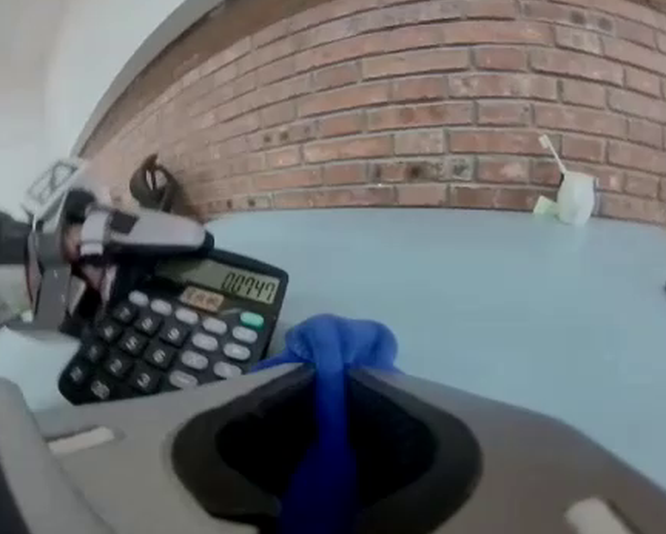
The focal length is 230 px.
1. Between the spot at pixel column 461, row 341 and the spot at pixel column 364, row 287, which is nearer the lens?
the spot at pixel column 461, row 341
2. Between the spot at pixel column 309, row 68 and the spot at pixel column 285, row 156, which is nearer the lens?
the spot at pixel column 309, row 68
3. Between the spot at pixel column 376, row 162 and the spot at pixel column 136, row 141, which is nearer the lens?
the spot at pixel column 376, row 162
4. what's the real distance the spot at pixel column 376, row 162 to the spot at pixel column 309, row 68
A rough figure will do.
approx. 12 inches
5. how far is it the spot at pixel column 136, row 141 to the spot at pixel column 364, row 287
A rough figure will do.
approx. 54 inches
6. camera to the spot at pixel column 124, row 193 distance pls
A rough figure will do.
approx. 45 inches
